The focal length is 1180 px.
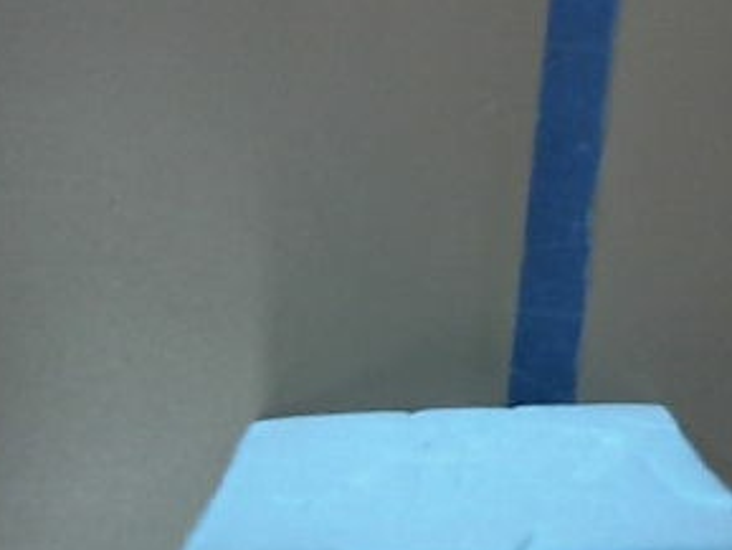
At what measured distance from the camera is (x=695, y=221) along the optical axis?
6.64 inches

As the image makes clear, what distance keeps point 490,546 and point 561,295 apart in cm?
6.1

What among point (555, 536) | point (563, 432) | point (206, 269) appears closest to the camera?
point (555, 536)

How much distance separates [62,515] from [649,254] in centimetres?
9.6

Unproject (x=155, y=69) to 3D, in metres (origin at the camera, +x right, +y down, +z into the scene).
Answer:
(-0.030, -0.030, 0.171)

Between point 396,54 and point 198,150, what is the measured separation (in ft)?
0.10

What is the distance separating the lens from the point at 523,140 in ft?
0.55

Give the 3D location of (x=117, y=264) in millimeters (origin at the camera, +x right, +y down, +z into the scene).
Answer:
(-36, -2, 175)

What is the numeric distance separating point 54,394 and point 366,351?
47 millimetres

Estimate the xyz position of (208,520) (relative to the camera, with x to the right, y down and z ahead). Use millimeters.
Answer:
(-17, 27, 128)

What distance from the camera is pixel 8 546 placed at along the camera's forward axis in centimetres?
18.2

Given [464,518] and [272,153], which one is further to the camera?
[272,153]

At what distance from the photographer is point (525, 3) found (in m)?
0.17

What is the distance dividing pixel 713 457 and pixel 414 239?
0.180 ft

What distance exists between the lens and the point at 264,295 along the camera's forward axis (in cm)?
17.4

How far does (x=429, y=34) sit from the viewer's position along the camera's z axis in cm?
16.8

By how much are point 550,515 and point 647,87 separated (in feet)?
0.23

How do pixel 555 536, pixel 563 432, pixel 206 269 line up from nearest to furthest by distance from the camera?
1. pixel 555 536
2. pixel 563 432
3. pixel 206 269

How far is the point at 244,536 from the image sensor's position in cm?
12.4

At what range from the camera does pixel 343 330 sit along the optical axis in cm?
17.4

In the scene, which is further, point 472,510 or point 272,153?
point 272,153

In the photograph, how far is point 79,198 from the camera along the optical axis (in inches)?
6.85

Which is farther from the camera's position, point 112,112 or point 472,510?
point 112,112
